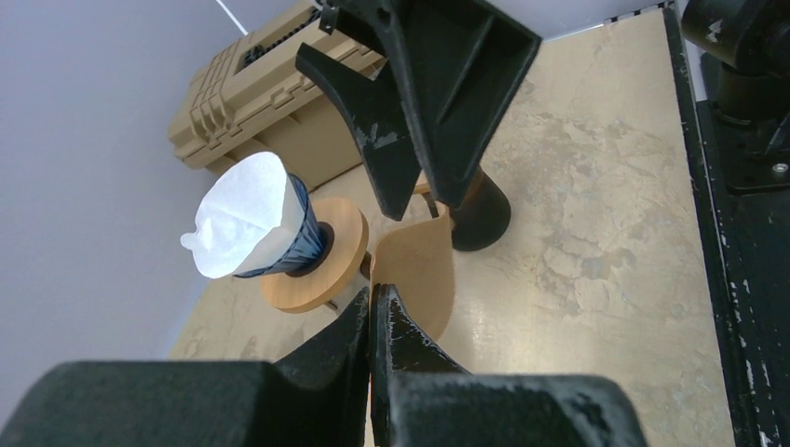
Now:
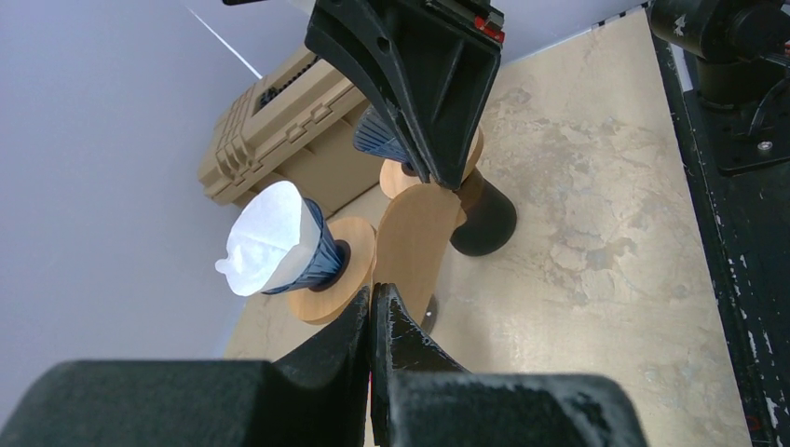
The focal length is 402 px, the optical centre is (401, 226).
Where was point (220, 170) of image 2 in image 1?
[194, 131]
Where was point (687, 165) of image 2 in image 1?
[694, 178]
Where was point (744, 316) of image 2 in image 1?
[743, 344]
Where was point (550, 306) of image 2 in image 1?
[539, 313]
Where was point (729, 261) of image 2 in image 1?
[732, 284]
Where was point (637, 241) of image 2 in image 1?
[637, 253]
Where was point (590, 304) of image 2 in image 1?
[582, 315]
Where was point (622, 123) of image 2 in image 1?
[630, 127]
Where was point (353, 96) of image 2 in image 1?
[348, 65]
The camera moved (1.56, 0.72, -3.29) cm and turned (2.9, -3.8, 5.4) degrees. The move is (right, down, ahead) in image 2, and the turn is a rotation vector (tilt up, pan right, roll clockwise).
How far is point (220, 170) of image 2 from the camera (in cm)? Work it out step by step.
Same point in image 1: (194, 131)
Lens distortion: small
Without the rotation = (194, 131) rotated by (-2.9, 3.8, -5.4) degrees = (222, 173)
Disparity in y = 173 − 170 = 3 px, too small to triangulate
Estimated depth ≈ 61.5 cm
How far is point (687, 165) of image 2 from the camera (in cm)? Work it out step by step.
Same point in image 1: (694, 178)
Lens distortion: small
Without the rotation = (694, 178) rotated by (-2.9, 3.8, -5.4) degrees = (729, 167)
Disparity in x = 729 − 687 = 42 px
Pixels from centre = 729 − 401 = 328 px
Depth = (focal length × move right − pixels from centre × move ahead) ÷ disparity = (402 × 1.56 − 328 × (-3.29)) ÷ 42 = (627.12 − (-1079.12)) ÷ 42 = 1706.24 ÷ 42 = 40.6 cm
